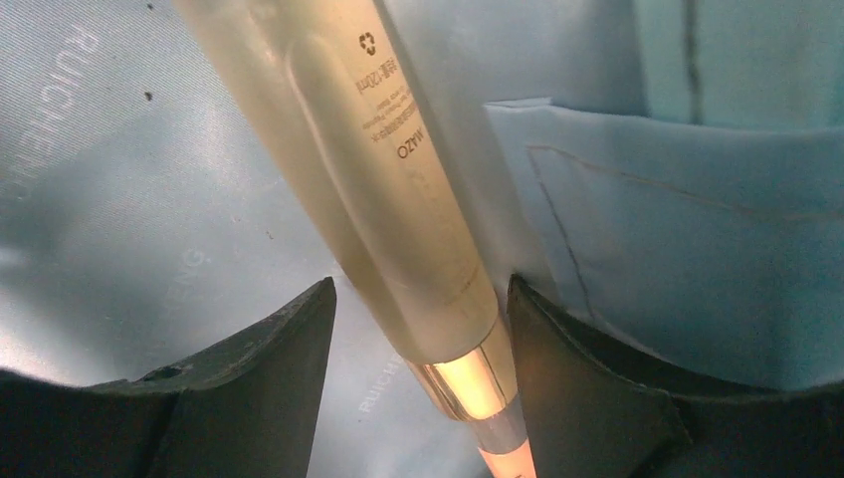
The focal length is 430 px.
how much left or right till im lined up with the cream tube at pixel (368, 169)
Just about 1.3 centimeters left.
